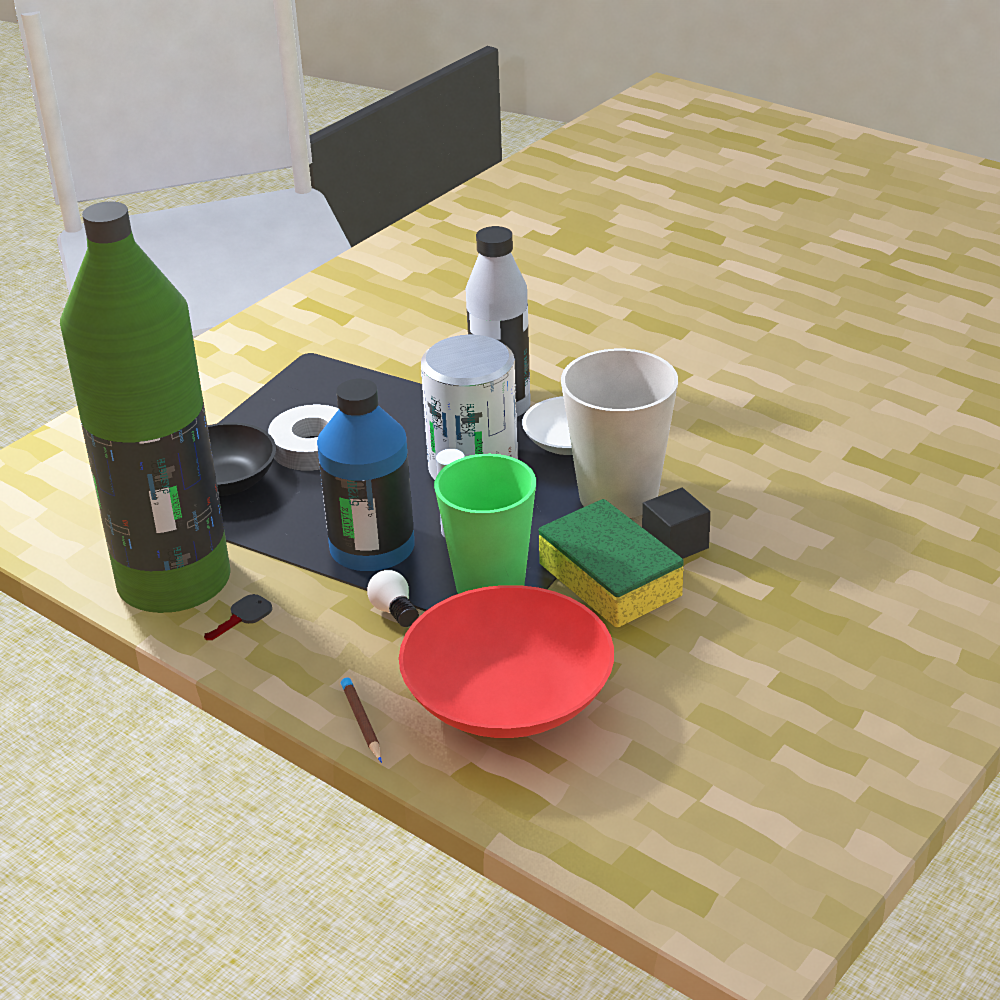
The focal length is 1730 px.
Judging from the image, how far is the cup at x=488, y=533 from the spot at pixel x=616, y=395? 21 cm
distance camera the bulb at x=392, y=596 126 cm
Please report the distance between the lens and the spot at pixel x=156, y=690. 257 cm
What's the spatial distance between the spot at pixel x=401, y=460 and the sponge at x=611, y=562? 17 cm
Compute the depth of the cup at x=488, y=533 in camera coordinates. 123 cm
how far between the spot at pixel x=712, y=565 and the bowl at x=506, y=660 19 cm
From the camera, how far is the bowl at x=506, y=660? 123 cm
